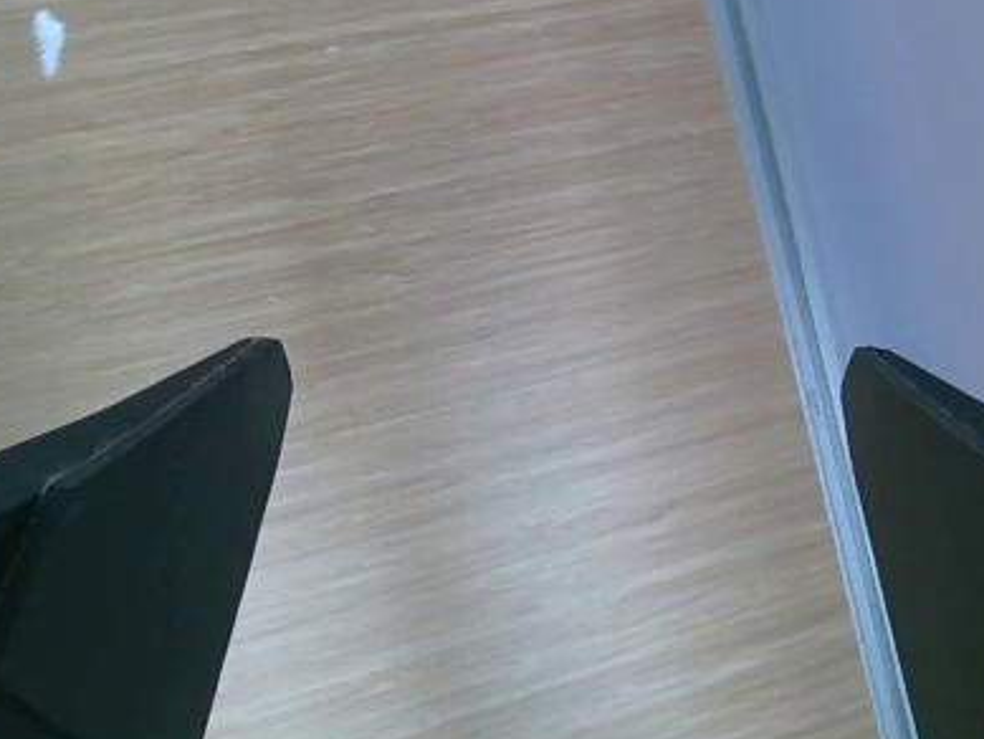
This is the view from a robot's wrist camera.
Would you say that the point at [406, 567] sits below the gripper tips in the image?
yes
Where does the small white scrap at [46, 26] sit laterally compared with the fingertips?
0.223 m to the left
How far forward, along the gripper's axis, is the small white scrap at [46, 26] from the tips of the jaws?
0.255 m
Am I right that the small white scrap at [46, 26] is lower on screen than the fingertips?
no
